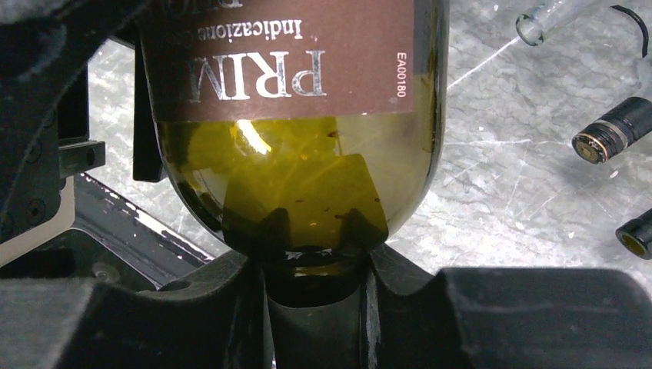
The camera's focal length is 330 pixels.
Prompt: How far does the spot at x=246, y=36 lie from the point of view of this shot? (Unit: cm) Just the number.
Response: 6.7

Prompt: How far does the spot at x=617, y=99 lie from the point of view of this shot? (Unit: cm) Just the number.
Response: 29.8

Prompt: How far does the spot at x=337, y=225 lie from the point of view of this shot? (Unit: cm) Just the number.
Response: 8.3

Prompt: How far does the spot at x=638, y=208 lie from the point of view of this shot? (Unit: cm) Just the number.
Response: 30.7

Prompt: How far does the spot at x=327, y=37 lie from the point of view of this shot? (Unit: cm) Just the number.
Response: 6.7

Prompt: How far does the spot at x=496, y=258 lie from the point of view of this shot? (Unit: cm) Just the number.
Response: 32.4

